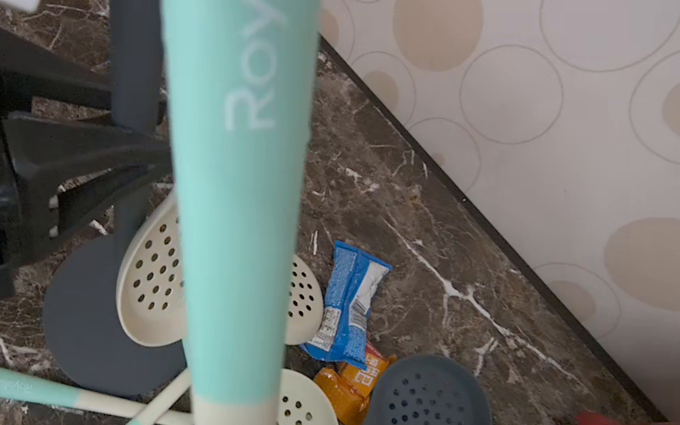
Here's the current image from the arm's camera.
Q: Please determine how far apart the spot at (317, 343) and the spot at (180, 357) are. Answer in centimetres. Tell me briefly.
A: Taking depth into account, the spot at (317, 343) and the spot at (180, 357) are 12.8 cm apart.
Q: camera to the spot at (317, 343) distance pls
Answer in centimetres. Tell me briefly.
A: Seen from the camera, the spot at (317, 343) lies at a depth of 42.9 cm.
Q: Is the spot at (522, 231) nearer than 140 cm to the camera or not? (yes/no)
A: Yes
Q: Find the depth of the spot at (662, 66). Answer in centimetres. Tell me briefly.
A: The spot at (662, 66) is at a depth of 47.3 cm.
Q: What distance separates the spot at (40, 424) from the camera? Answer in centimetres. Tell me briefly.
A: Measured from the camera, the spot at (40, 424) is 31.3 cm away.
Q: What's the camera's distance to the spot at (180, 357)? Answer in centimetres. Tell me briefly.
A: Along the camera's viewing axis, the spot at (180, 357) is 38.1 cm out.
